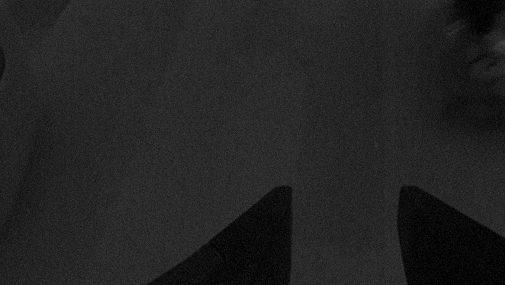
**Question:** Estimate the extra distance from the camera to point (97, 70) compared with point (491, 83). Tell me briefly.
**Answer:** The front-to-back separation from point (491, 83) back to point (97, 70) is 7 centimetres.

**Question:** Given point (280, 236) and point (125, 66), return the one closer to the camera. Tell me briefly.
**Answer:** Looking at point (280, 236) and point (125, 66), the camera sits closer to point (280, 236).

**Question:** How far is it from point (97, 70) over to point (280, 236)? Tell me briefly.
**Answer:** As the crow flies, point (97, 70) to point (280, 236) is 25 centimetres.

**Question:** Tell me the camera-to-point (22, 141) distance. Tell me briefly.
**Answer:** From where the picture was taken, point (22, 141) is about 25 centimetres away.

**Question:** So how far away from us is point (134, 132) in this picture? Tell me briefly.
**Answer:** In camera coordinates, point (134, 132) has a depth of 27 centimetres.

